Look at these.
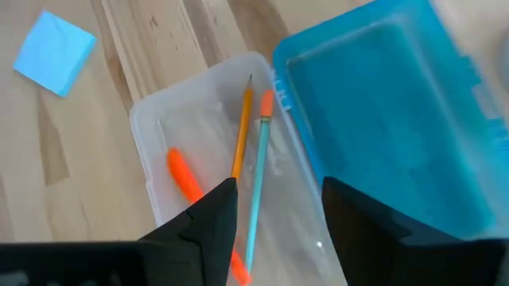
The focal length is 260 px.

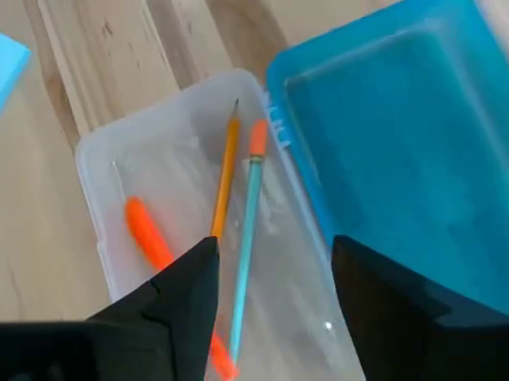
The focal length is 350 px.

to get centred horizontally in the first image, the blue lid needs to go left.
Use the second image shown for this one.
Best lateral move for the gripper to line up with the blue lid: right.
